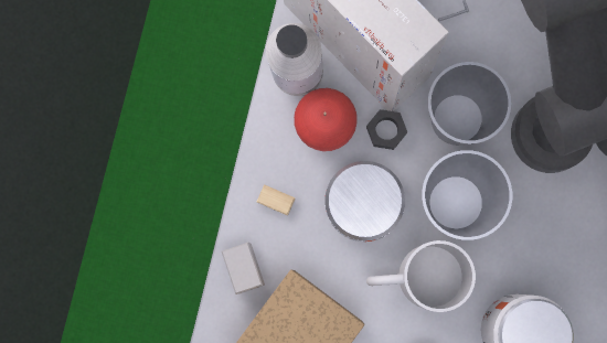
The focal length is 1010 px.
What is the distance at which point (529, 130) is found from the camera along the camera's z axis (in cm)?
106.5

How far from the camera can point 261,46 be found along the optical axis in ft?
6.46

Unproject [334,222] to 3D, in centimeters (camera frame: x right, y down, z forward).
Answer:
(3.3, 5.4, 106.3)

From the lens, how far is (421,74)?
101.3 centimetres

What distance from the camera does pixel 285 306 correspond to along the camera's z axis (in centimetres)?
100.0

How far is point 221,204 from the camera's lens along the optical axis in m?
1.94

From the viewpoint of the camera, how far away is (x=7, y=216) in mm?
1465

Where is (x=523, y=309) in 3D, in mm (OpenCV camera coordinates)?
(211, 132, 965)

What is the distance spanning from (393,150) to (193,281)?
908 millimetres

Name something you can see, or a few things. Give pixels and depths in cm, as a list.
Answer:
- box [295, 341]: 99.6 cm
- block [276, 200]: 109.1 cm
- mug [434, 276]: 108.3 cm

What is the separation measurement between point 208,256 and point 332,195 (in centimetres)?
90.1

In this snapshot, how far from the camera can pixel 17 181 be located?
147.1cm

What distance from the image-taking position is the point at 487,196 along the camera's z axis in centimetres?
106.9

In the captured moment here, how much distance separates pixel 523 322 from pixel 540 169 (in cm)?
19.0
